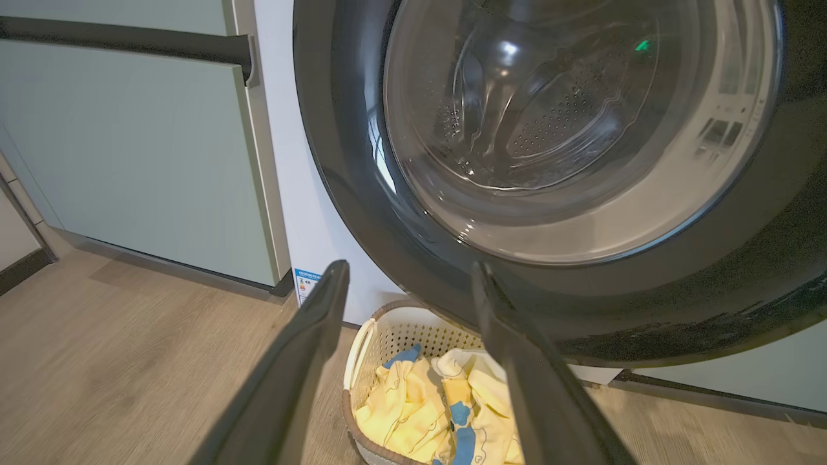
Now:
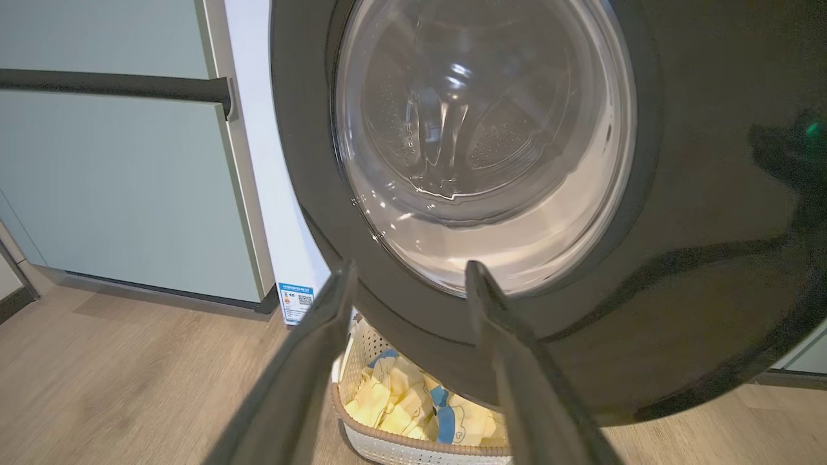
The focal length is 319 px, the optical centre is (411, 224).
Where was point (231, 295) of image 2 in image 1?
[245, 276]
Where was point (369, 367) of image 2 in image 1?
[385, 367]
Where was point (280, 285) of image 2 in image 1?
[296, 271]
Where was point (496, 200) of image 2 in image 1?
[543, 196]
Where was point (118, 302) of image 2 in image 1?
[134, 273]
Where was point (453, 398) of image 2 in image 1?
[476, 419]
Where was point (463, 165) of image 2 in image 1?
[503, 154]
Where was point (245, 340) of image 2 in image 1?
[257, 322]
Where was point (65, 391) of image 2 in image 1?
[73, 361]
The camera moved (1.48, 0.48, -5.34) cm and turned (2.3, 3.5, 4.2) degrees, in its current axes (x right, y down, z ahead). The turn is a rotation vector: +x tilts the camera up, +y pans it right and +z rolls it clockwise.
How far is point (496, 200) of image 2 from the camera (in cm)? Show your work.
Match in image 1: (543, 196)
Lens distortion: small
With the camera's turn undone = (543, 196) rotated by (-2.3, -3.5, -4.2) degrees = (518, 201)
Disparity in x = 518 - 496 = 22 px
Pixels from centre = 518 - 411 = 107 px
Depth = (focal length * move right - pixels from centre * move ahead) / disparity = (319 * 1.48 - 107 * (-5.34)) / 22 = (472.12 - (-571.38)) / 22 = 1043.5 / 22 = 47.4 cm
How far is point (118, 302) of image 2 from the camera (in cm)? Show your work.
Match in image 1: (134, 273)
Lens distortion: too large to triangulate
Depth by eye ~ 73.3 cm
